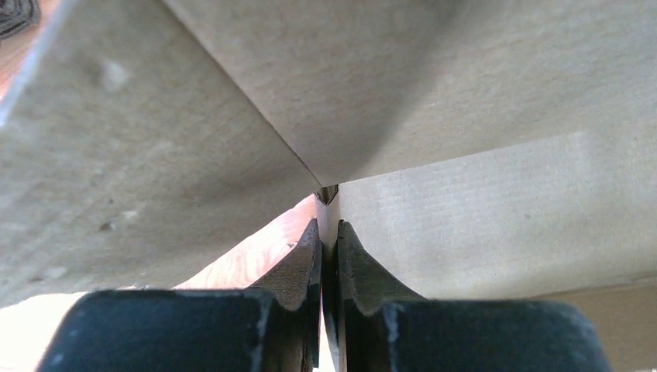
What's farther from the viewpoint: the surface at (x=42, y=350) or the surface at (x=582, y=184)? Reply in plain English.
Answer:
The surface at (x=42, y=350), by depth.
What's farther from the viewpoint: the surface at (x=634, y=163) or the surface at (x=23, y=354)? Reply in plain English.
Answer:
The surface at (x=23, y=354), by depth.
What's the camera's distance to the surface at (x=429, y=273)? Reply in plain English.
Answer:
Its depth is about 0.170 meters.
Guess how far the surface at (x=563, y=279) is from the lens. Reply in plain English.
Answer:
That's 0.167 meters.
